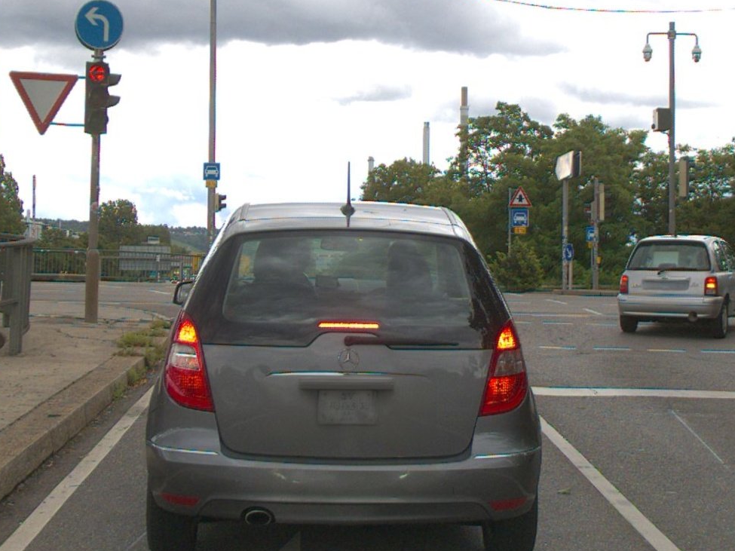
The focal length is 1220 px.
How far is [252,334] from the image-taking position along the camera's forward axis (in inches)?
202

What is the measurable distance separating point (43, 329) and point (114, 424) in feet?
18.7

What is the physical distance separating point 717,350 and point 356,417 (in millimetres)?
11372

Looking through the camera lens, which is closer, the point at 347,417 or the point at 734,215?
the point at 347,417

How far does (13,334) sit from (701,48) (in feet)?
68.0

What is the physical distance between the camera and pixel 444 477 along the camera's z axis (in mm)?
5017

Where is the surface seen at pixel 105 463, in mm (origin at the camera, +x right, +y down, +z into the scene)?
(-1581, 1084, 7416)

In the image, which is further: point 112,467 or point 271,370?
point 112,467

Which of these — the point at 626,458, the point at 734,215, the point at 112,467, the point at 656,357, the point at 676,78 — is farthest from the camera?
the point at 734,215

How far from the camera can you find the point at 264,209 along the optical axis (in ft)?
18.0

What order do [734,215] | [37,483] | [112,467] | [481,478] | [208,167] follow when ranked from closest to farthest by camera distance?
[481,478] < [37,483] < [112,467] < [208,167] < [734,215]

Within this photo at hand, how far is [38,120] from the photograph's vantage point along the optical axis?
1492 cm

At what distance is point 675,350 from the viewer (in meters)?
15.5

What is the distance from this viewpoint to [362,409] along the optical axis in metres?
5.10

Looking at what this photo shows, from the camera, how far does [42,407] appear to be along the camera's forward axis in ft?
27.4

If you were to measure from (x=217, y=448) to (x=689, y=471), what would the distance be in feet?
12.2

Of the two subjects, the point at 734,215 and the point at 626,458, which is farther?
the point at 734,215

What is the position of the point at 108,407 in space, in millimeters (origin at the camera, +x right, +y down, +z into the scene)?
(-1975, 961, 9358)

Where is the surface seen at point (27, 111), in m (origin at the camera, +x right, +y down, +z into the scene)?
(-4.08, -1.87, 14.52)

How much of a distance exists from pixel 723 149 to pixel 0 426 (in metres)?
56.0

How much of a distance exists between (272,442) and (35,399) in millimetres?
4228

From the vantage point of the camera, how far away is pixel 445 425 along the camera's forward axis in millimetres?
5060

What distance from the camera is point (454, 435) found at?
511 centimetres
